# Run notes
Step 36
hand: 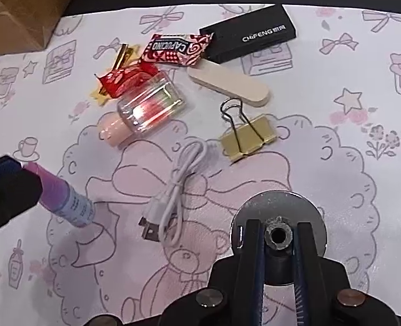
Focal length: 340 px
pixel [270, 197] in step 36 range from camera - 13.8 cm
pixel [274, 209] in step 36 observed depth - 13.7 cm
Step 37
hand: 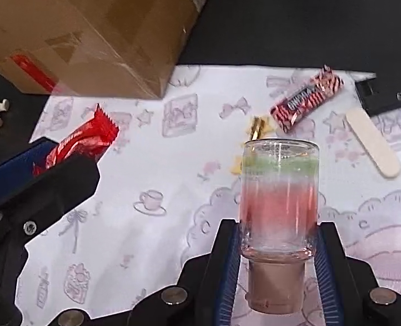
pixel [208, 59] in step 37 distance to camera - 34.3 cm
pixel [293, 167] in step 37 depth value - 11.6 cm
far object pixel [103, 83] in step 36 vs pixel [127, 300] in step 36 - pixel [103, 83] in step 36
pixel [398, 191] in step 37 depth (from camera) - 21.8 cm
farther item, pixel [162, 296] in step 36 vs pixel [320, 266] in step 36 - pixel [162, 296] in step 36
